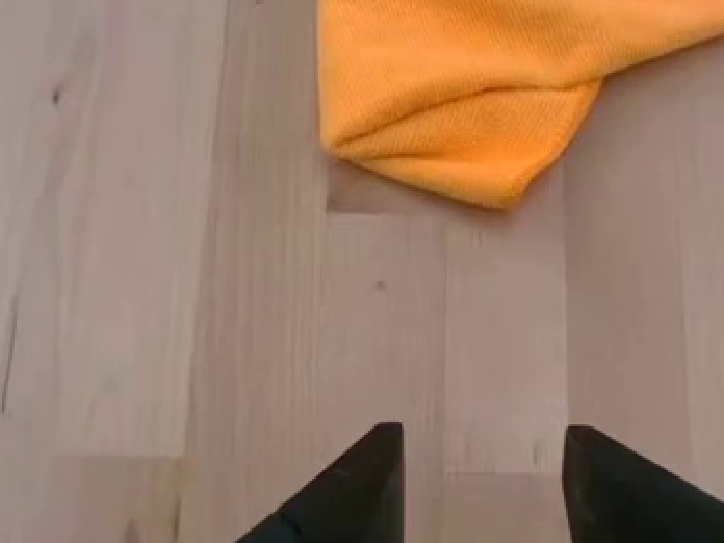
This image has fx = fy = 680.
the orange towel located at (498, 59) offset above or below gripper aim (wrist camera) ... Up 0.065 metres.
approach-axis distance from the fingertips to the orange towel located at (498, 59) ... 0.200 metres.
